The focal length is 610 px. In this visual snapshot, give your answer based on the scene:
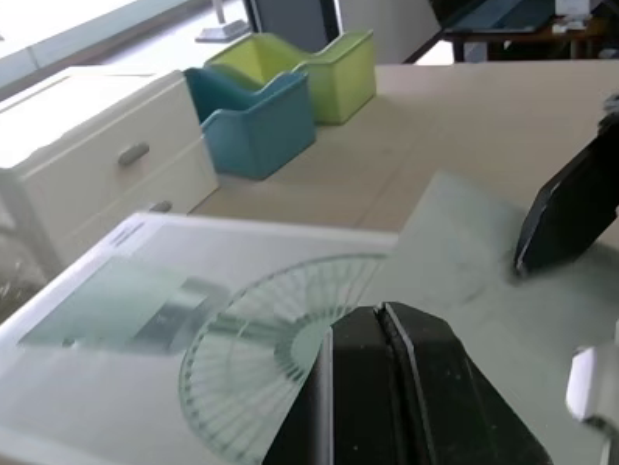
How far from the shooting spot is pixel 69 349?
0.247 m

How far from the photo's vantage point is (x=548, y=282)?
198 mm

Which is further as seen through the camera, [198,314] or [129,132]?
[129,132]

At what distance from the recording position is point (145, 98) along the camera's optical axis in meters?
0.464

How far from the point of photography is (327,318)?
0.754 feet

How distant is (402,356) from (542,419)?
0.348ft

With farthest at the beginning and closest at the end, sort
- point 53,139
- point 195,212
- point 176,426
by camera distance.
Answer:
point 195,212, point 53,139, point 176,426

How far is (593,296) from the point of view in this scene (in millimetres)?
196

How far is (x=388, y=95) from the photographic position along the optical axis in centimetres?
65.2

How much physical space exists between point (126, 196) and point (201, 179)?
0.079 meters

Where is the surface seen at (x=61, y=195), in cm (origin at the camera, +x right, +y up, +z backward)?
(-15.8, 2.3, -40.3)

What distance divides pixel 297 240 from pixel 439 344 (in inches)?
8.15

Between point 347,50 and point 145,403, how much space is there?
461 mm

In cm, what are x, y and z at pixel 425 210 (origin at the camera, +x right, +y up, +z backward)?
(4.2, 0.8, -22.0)

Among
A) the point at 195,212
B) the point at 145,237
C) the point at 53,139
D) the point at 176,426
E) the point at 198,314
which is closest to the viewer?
the point at 176,426

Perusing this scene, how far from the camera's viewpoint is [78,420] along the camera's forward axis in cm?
21.2

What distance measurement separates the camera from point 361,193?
47.9 centimetres

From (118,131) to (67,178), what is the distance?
53mm

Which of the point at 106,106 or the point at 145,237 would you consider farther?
the point at 106,106

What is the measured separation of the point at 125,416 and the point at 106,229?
243 mm

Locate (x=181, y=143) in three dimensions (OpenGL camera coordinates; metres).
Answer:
(-0.099, 0.068, -0.489)

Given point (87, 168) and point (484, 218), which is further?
point (87, 168)

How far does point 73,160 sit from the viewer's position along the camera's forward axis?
0.410 metres
